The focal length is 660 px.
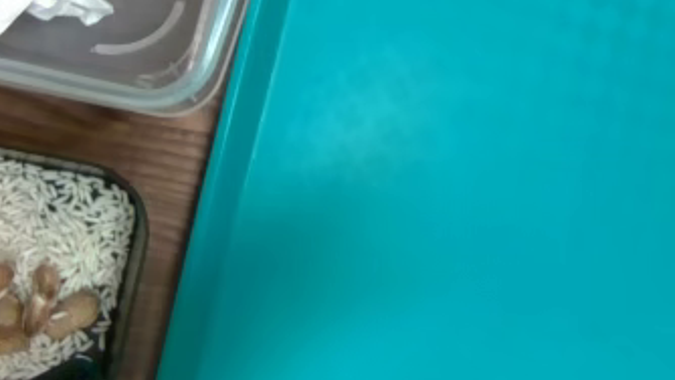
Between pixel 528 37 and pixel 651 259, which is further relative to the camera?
pixel 651 259

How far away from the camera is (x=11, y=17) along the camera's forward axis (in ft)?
0.755

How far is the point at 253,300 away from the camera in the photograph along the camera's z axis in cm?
29.5

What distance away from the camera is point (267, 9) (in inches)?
11.00

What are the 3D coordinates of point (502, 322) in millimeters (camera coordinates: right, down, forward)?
(81, 65, 316)

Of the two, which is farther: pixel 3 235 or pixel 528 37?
pixel 528 37

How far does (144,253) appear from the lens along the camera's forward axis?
28.8 cm

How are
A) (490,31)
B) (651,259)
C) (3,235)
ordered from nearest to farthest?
(3,235) → (490,31) → (651,259)

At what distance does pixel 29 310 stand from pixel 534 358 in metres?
0.225

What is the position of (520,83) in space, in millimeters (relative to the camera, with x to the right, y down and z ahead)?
(89, -51, 308)

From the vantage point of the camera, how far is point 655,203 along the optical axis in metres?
0.325

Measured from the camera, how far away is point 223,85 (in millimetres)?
285

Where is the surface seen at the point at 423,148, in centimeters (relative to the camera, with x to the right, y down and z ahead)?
(4.0, -1.9, 30.3)

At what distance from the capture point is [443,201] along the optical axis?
306 mm

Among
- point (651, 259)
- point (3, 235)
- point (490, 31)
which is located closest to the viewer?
point (3, 235)

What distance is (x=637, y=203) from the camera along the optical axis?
0.323m

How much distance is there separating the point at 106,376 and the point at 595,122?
0.250 m

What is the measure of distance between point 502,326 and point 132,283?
169mm

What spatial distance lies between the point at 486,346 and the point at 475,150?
0.095m

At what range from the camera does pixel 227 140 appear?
0.909ft

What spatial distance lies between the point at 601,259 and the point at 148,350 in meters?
0.217

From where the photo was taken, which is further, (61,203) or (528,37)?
(528,37)

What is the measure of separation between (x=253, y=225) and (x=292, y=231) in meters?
0.017
